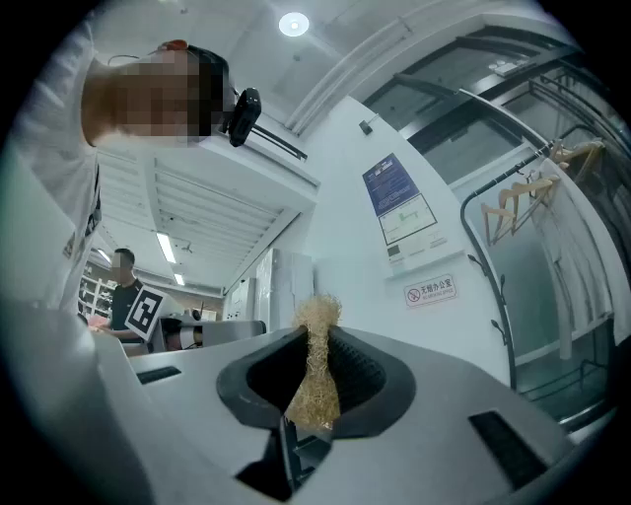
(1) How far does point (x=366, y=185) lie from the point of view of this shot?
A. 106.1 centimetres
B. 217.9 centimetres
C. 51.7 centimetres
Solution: A
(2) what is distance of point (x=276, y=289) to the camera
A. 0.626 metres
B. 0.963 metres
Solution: B
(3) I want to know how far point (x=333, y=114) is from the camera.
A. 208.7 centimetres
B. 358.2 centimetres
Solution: A
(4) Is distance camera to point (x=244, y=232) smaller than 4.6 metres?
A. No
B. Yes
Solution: B
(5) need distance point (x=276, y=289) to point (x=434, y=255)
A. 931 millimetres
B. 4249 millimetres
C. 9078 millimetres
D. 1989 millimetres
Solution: A
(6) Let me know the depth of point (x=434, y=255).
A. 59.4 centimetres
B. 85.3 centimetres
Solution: A
